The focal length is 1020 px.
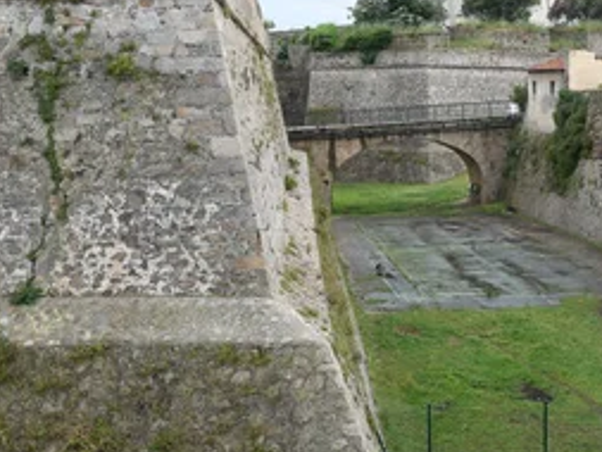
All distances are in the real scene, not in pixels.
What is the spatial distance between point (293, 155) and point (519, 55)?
3463cm

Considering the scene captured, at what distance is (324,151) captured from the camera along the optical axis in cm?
3939

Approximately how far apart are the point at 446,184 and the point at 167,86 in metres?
39.2

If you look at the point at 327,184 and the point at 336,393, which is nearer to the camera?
the point at 336,393

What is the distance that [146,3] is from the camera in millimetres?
9951

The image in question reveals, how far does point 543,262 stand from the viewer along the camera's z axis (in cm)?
2771

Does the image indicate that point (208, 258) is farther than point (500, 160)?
No

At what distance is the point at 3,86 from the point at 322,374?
419cm

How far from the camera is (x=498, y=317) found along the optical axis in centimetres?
2059

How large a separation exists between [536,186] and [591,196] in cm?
580

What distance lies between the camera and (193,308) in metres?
9.37

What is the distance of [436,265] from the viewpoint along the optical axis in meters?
27.7

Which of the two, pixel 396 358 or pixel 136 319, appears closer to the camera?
pixel 136 319

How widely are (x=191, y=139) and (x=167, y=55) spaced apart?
0.88 m

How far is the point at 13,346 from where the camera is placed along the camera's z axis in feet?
30.1

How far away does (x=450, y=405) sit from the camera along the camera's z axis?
14953mm

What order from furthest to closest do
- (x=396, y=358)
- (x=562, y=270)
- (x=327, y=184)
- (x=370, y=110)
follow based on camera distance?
(x=370, y=110), (x=327, y=184), (x=562, y=270), (x=396, y=358)

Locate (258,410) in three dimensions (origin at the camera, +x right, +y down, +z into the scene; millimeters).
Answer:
(-371, 1603, 8902)

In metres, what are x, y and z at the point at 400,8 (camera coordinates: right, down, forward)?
(6.03, -13.13, 60.76)

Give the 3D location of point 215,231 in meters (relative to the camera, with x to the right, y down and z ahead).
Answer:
(-0.80, 0.05, 9.53)

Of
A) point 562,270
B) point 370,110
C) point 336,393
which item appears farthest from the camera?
point 370,110

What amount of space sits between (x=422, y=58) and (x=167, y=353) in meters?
42.0

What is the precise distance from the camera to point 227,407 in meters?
8.92
